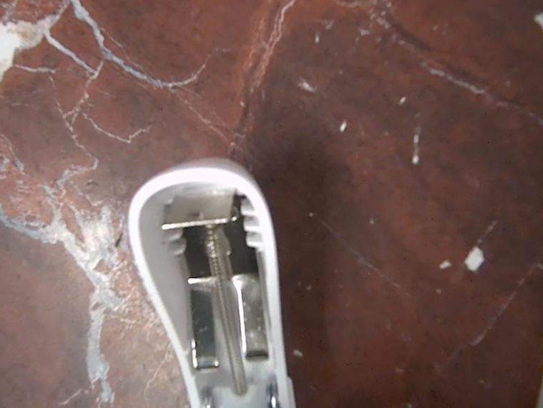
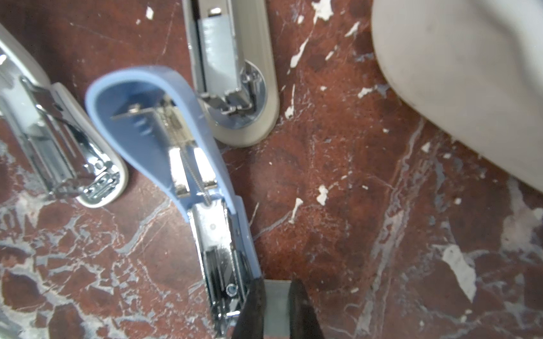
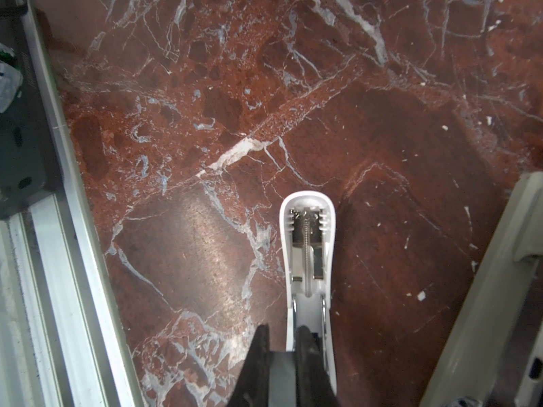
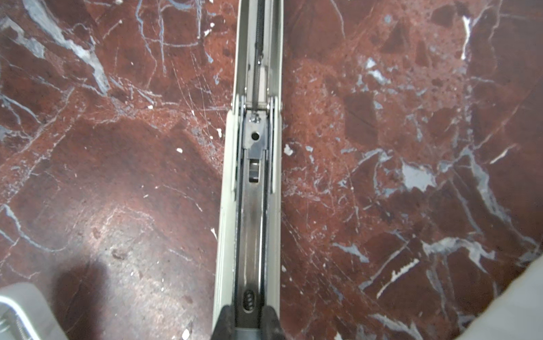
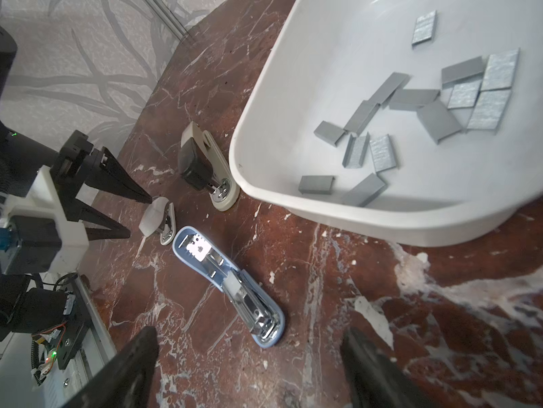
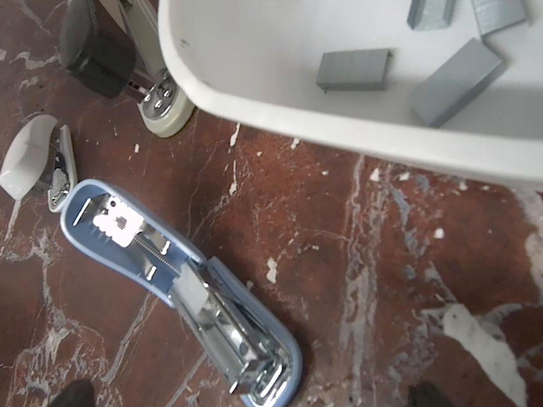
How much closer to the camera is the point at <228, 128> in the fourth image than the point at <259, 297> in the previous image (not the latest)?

4.3cm

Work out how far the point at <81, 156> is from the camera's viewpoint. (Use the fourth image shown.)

12.4cm

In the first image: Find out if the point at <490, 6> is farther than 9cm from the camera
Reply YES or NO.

YES

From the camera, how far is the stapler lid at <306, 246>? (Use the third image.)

12.2cm

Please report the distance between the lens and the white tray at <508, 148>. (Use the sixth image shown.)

7.0cm

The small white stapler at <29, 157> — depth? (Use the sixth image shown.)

24.9cm

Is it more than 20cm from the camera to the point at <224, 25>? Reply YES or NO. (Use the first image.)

NO

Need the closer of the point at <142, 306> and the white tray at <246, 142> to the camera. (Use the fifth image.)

the white tray at <246, 142>

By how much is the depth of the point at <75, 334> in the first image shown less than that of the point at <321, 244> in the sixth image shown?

2.9cm

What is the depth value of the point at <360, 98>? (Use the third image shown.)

15.2cm

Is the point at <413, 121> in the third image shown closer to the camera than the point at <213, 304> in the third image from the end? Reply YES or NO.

NO

